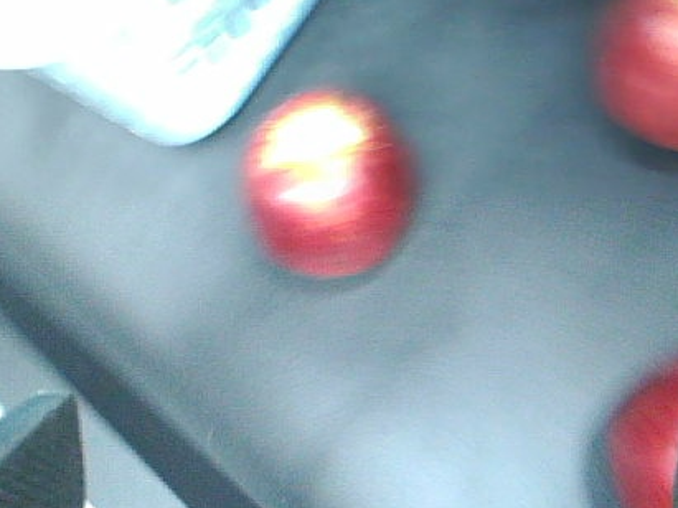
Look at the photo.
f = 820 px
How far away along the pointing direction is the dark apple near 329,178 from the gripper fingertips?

Around 19.3 cm forward.

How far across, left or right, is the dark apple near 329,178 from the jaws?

1.9 cm to the left, roughly.

